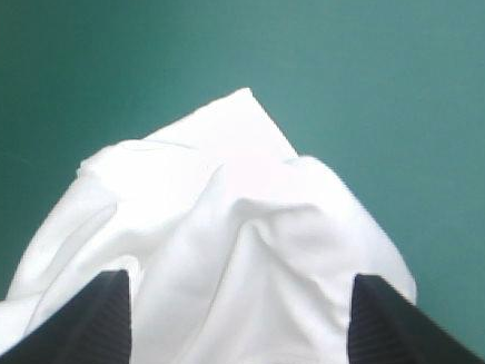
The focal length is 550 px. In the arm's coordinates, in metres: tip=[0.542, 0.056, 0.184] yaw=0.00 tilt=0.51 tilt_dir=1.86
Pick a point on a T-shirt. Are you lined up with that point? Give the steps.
T-shirt: at (225, 225)
Where the gripper would land: (263, 287)
Offset right in the picture: about -0.011 m
Offset up in the picture: about 0.020 m
Picture right, in the arm's axes = (cos(yaw), sin(yaw)) = (cos(0.00), sin(0.00)) = (1.000, 0.000)
Picture up, in the arm's axes = (-sin(yaw), cos(yaw)) = (0.000, 1.000)
Move = offset right * picture right + offset up * picture up = -0.011 * (1.000, 0.000) + 0.020 * (0.000, 1.000) = (-0.011, 0.020) m
New position = tip + move = (0.542, 0.056) + (-0.011, 0.020) = (0.531, 0.076) m
Distance to move = sqrt((-0.011)^2 + 0.020^2) = 0.023 m
Lined up (within 0.02 m)? 0.023 >= 0.02, so no
